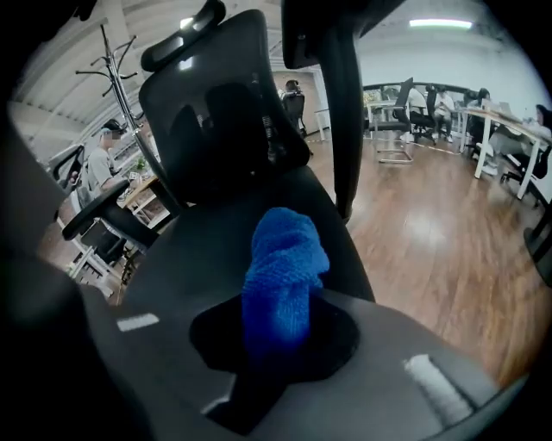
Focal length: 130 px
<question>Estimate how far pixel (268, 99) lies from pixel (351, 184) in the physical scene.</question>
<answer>approx 28.5 centimetres</answer>
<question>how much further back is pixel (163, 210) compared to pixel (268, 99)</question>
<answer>Around 203.4 centimetres, I think.</answer>
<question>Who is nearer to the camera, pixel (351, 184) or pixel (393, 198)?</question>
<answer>That would be pixel (351, 184).</answer>
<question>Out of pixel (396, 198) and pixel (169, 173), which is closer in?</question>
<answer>Pixel (169, 173), by the look of it.</answer>
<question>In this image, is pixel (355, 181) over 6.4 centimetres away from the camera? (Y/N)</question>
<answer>Y.</answer>
